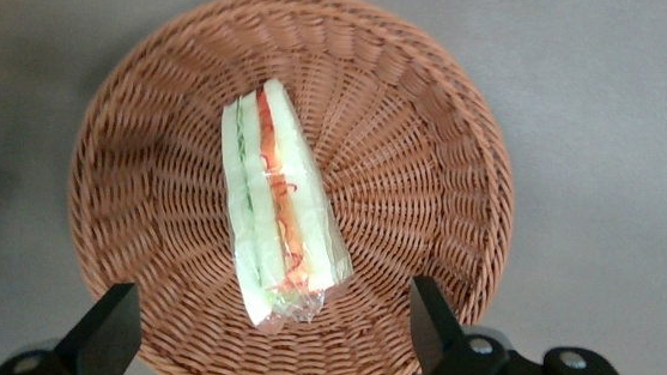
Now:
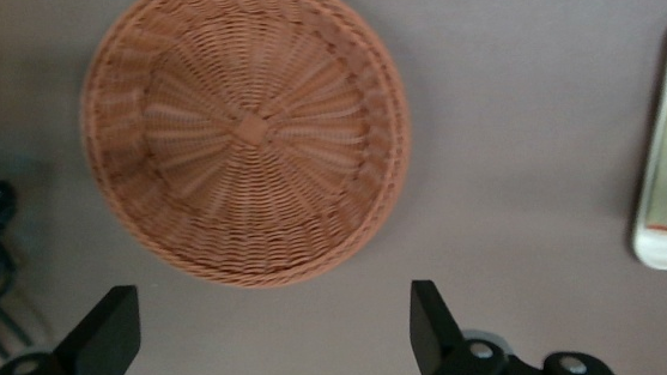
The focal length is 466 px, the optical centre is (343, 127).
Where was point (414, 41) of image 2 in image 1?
[522, 144]
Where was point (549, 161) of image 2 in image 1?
[639, 327]
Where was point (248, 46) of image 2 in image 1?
[321, 96]
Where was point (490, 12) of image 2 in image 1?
[620, 134]
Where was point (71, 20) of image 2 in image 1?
[100, 2]
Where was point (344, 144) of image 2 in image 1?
[404, 248]
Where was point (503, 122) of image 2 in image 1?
[598, 268]
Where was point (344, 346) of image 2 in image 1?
out of view
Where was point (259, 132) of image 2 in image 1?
hidden
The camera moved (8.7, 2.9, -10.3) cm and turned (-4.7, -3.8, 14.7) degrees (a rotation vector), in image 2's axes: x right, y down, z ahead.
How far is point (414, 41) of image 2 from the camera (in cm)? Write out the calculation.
In image 1: (522, 144)
Lens distortion: small
Corrected for the turn = (522, 144) rotated by (4.7, 3.8, -14.7) degrees = (552, 55)
Shift in x = 552 − 414 = 138 px
Pixels from centre = 552 − 343 = 209 px
Depth = (focal length × move right − pixels from centre × move ahead) ÷ shift = (466 × 8.7 − 209 × (-10.3)) ÷ 138 = (4054.2 − (-2152.7)) ÷ 138 = 6206.9 ÷ 138 = 45.0 cm
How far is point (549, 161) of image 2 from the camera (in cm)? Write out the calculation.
In image 1: (639, 327)
Lens distortion: small
Corrected for the turn = (639, 327) rotated by (4.7, 3.8, -14.7) degrees = (714, 206)
Shift in x = 714 − 549 = 165 px
Pixels from centre = 714 − 343 = 371 px
Depth = (focal length × move right − pixels from centre × move ahead) ÷ shift = (466 × 8.7 − 371 × (-10.3)) ÷ 165 = (4054.2 − (-3821.3)) ÷ 165 = 7875.5 ÷ 165 = 47.7 cm
